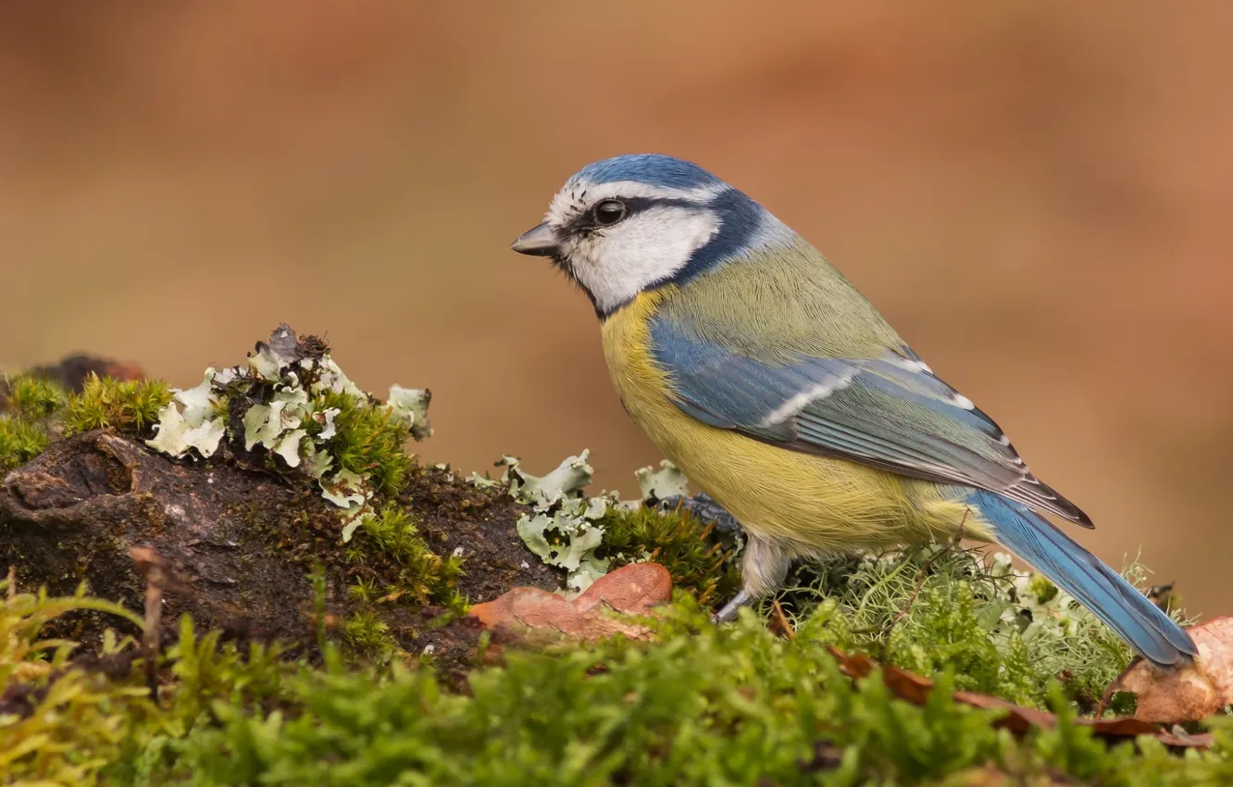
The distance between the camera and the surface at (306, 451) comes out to 221 millimeters.
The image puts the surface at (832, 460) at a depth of 245 millimeters.
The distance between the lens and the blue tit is 246 millimeters.
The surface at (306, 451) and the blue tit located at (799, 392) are 77 millimeters apart.
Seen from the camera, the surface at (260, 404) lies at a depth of 222 millimeters.
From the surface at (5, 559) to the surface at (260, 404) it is 40 millimeters.
